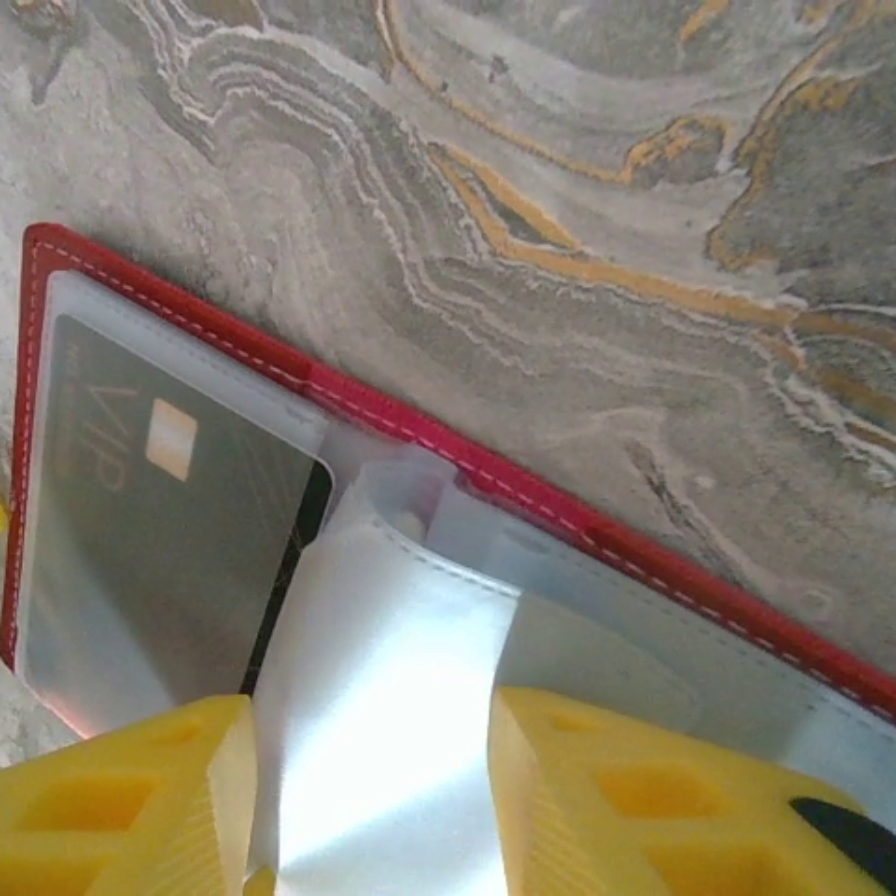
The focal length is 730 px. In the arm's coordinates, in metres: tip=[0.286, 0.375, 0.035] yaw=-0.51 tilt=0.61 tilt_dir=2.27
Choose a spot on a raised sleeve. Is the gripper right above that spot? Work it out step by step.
Raised sleeve: pixel (381, 654)
Where the gripper would land: (392, 706)
Error right in the picture ≈ -0.001 m
Error up in the picture ≈ 0.008 m
Picture right, in the arm's axes = (cos(yaw), sin(yaw)) = (cos(-0.51), sin(-0.51)) = (0.873, -0.488)
Picture up, in the arm's axes = (-sin(yaw), cos(yaw)) = (0.488, 0.873)
Move = error right × picture right + error up × picture up = -0.001 × (0.873, -0.488) + 0.008 × (0.488, 0.873) = (0.003, 0.007) m
New position = tip + move = (0.286, 0.375) + (0.003, 0.007) = (0.289, 0.382) m
Length of the move = √(0.003² + 0.007²) = 0.008 m
Lined up (within 0.02 m)? 0.008 < 0.02, so yes
